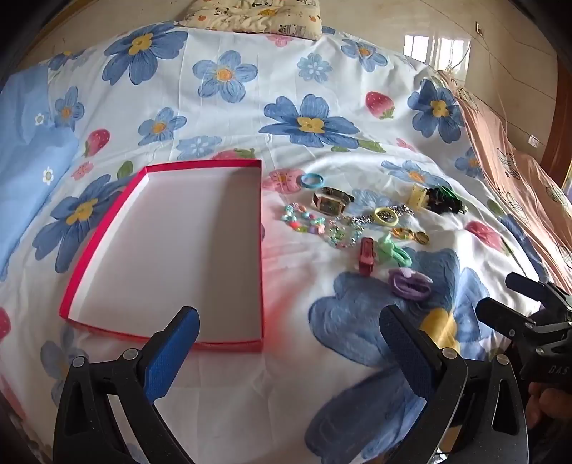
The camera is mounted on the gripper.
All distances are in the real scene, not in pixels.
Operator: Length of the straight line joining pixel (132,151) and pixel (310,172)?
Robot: About 0.471m, straight-line.
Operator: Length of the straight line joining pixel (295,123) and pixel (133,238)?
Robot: About 0.518m, straight-line.
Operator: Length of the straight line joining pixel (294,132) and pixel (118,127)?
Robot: About 0.533m, straight-line.
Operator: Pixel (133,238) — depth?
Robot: Roughly 0.232m.
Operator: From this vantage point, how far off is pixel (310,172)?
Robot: It's roughly 0.387m from the lens.
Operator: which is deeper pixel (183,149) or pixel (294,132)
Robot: Pixel (294,132) is the farther one.
